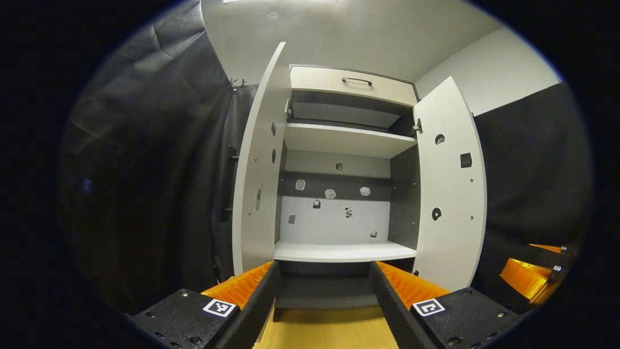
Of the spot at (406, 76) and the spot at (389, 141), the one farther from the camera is the spot at (406, 76).
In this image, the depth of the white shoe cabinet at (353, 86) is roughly 554 mm.
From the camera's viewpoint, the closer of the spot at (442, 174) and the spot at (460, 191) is the spot at (460, 191).
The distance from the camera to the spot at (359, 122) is 780 mm.
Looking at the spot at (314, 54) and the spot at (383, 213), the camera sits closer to the spot at (383, 213).
